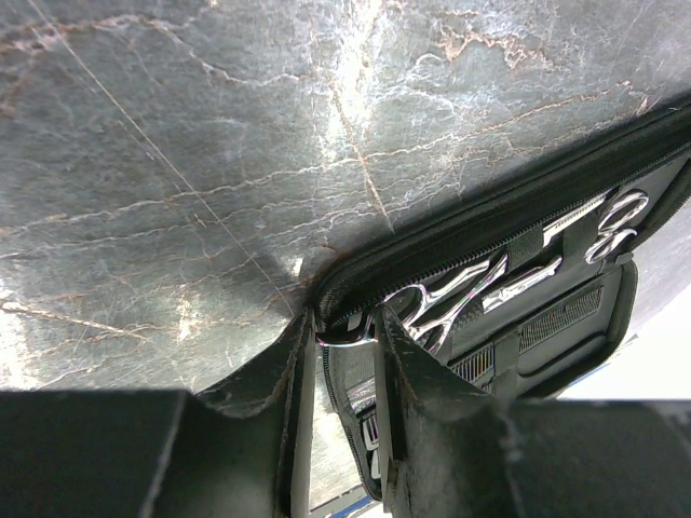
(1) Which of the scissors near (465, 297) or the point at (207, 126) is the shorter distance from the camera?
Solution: point at (207, 126)
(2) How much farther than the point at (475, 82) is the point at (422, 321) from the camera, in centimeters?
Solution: 5.4
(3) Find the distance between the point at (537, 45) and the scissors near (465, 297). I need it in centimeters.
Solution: 9.3
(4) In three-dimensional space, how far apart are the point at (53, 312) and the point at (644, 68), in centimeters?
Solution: 19.9
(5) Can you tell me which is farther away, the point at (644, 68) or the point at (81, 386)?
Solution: point at (644, 68)
